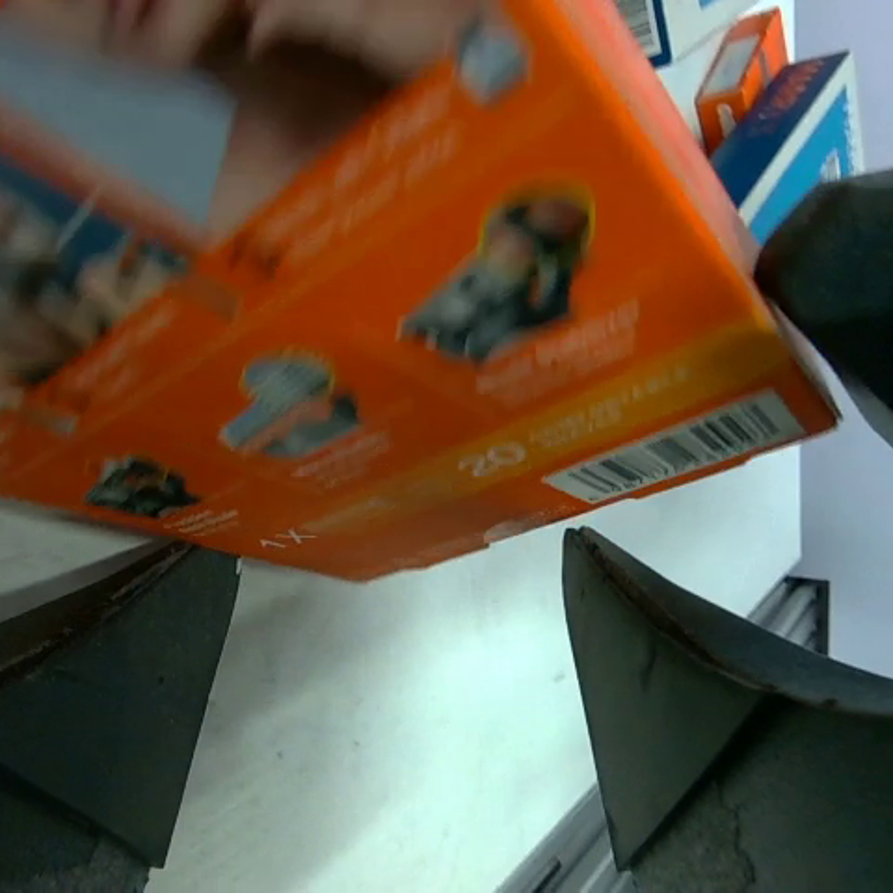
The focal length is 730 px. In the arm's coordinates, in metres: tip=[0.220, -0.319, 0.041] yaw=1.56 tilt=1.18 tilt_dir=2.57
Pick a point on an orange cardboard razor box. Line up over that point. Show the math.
Orange cardboard razor box: pixel (319, 311)
Going straight down, the gripper lands at: (395, 538)
Gap right in the picture ≈ -0.061 m
Gap up in the picture ≈ 0.031 m
Picture right, in the arm's axes = (cos(yaw), sin(yaw)) = (cos(1.56), sin(1.56)) = (0.011, 1.000)
Picture up, in the arm's axes = (-sin(yaw), cos(yaw)) = (-1.000, 0.011)
Move = gap right · picture right + gap up · picture up = -0.061 · (0.011, 1.000) + 0.031 · (-1.000, 0.011) = (-0.032, -0.061) m
Goal = tip + move = (0.220, -0.319) + (-0.032, -0.061) = (0.188, -0.380) m
Distance to move = √((-0.032)² + (-0.061)²) = 0.069 m
Lined up already (within 0.02 m)? 0.069 ≥ 0.02, so no
